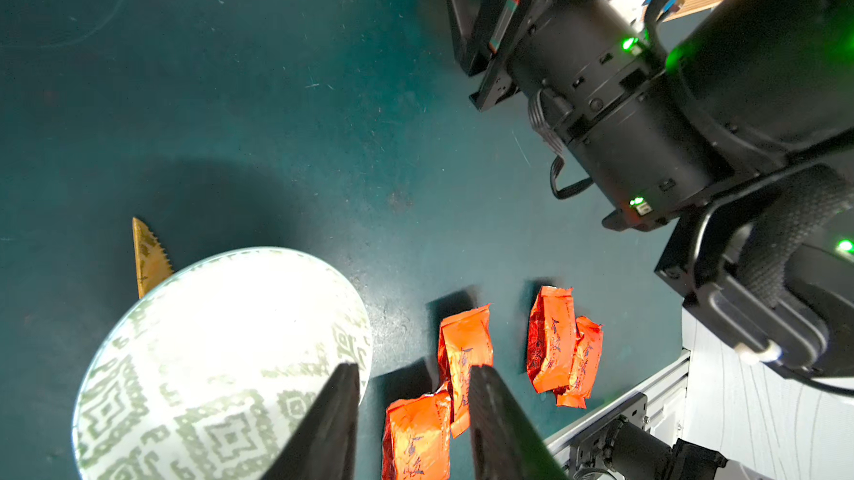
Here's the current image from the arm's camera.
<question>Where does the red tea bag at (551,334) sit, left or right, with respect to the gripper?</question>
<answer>right</answer>
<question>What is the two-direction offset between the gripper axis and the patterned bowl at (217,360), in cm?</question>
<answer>10.8cm left, 6.3cm down</answer>
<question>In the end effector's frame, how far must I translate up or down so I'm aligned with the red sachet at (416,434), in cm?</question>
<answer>16.2cm down</answer>
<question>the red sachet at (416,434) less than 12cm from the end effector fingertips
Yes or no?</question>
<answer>no</answer>
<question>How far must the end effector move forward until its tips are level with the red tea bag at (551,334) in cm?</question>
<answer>approx. 17.4cm</answer>
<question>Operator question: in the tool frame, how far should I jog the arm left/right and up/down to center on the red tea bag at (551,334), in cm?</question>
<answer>13.7cm right, 17.2cm down</answer>
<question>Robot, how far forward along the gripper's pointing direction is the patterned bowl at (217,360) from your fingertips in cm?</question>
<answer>approx. 5.8cm</answer>
